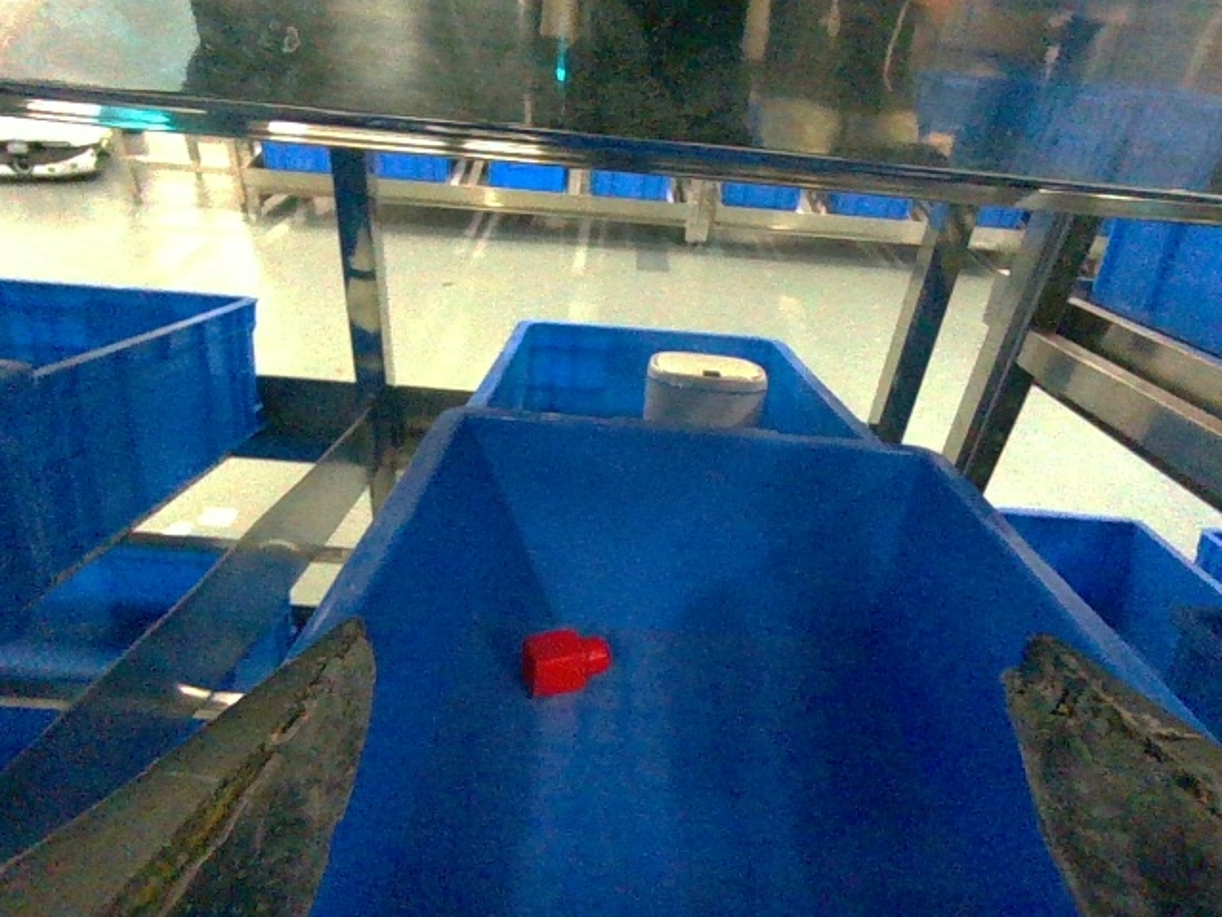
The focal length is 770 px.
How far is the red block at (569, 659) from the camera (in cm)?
53.6
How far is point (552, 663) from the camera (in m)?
0.516
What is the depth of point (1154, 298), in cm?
83.5
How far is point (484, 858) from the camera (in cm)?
41.3
